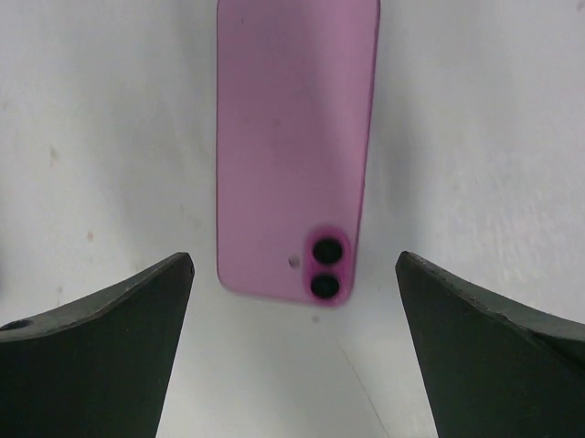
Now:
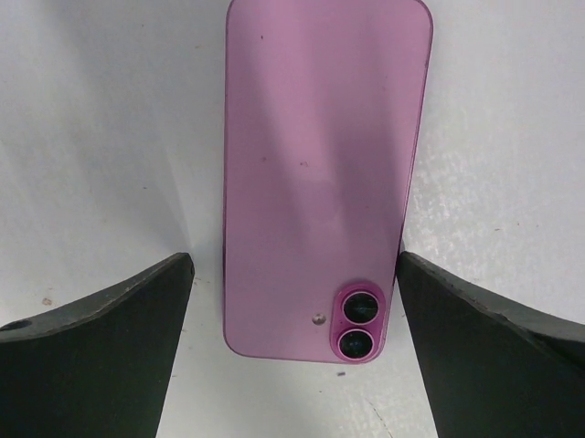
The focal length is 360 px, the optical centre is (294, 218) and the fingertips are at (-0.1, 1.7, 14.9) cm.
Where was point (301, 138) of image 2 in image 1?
[276, 101]
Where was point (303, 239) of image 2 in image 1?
[279, 188]
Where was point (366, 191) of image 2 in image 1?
[329, 146]
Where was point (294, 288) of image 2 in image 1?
[272, 232]
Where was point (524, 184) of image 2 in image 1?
[480, 144]
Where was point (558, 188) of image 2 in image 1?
[514, 148]
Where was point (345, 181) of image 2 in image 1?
[312, 137]
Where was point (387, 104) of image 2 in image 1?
[345, 71]
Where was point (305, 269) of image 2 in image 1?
[280, 215]
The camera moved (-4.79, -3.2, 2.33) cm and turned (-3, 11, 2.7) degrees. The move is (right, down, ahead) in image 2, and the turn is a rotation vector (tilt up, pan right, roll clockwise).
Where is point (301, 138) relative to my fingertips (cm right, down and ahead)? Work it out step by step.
Match in image 1: (276, 101)
Lens distortion: small
Without the rotation = (276, 101) rotated by (3, -11, -2.7) degrees = (198, 78)
Shift in x = 198 - 301 = -103 px
Pixels from centre = 198 - 294 = -96 px
Depth = (focal length * move right - pixels from centre * move ahead) / shift = (360 * (-4.79) - (-96) * 2.33) / (-103) = (-1724.4 - (-223.68)) / (-103) = -1500.72 / (-103) = 14.6 cm
Right of the camera = (x - centre x) * depth / focal length = (301 - 294) * 14.6 / 360 = 0.3 cm
Down from the camera = (y - centre y) * depth / focal length = (138 - 218) * 14.6 / 360 = -3.2 cm
Offset = (right, down, depth) - fingertips = (0.3, -3.2, 14.6) - (-0.1, 1.7, 14.9) = (0.4, -4.9, -0.3) cm
Is that point where the fingertips would close? no
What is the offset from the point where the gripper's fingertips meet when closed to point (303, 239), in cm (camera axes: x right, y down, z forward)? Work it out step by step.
Match in image 1: (279, 188)
Lens distortion: small
Without the rotation = (279, 188) rotated by (3, -11, -2.7) degrees = (206, 170)
Shift in x = 206 - 303 = -97 px
Pixels from centre = 206 - 294 = -88 px
Depth = (focal length * move right - pixels from centre * move ahead) / shift = (360 * (-4.79) - (-88) * 2.33) / (-97) = (-1724.4 - (-205.04)) / (-97) = -1519.36 / (-97) = 15.7 cm
Right of the camera = (x - centre x) * depth / focal length = (303 - 294) * 15.7 / 360 = 0.4 cm
Down from the camera = (y - centre y) * depth / focal length = (239 - 218) * 15.7 / 360 = 0.9 cm
Offset = (right, down, depth) - fingertips = (0.4, 0.9, 15.7) - (-0.1, 1.7, 14.9) = (0.5, -0.8, 0.8) cm
Is that point where the fingertips would close? maybe
